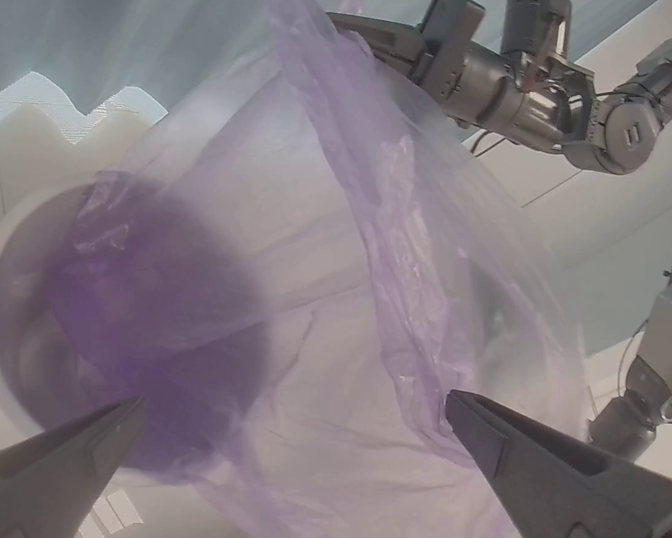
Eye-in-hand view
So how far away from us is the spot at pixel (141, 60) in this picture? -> 433 millimeters
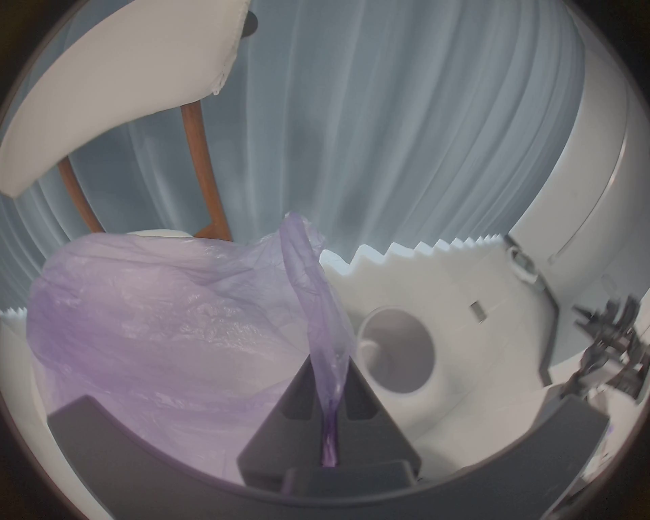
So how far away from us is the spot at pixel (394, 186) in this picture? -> 613 millimeters
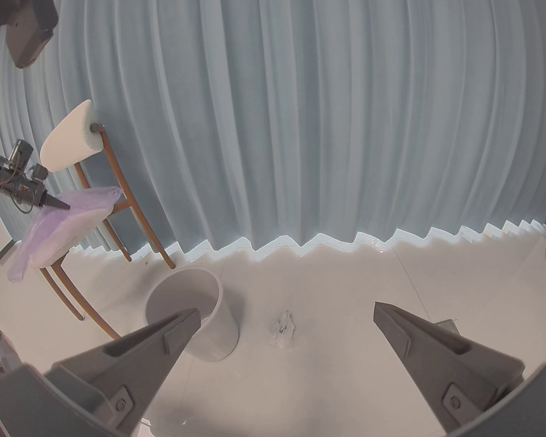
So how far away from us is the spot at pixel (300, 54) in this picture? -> 461 millimeters
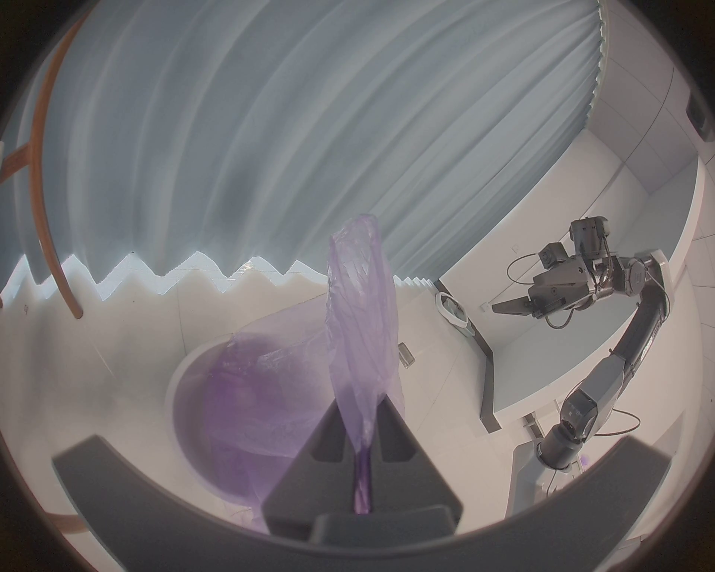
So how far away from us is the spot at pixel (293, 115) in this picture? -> 297 millimeters
